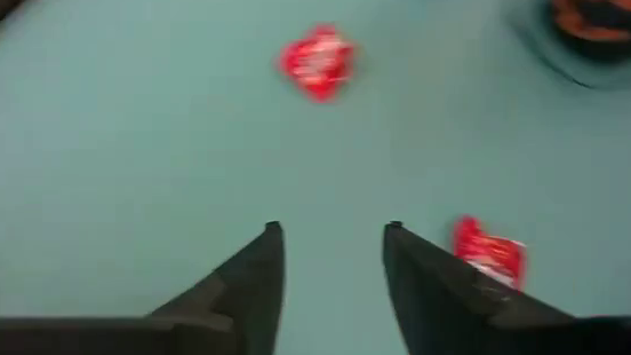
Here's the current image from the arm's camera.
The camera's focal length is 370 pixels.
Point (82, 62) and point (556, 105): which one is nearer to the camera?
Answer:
Point (82, 62)
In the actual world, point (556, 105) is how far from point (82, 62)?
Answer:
51.9cm
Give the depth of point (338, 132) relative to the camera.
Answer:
37.1cm
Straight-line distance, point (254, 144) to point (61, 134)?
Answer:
17.0cm
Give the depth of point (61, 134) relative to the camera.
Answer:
31.6cm
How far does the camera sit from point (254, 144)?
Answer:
34.8cm
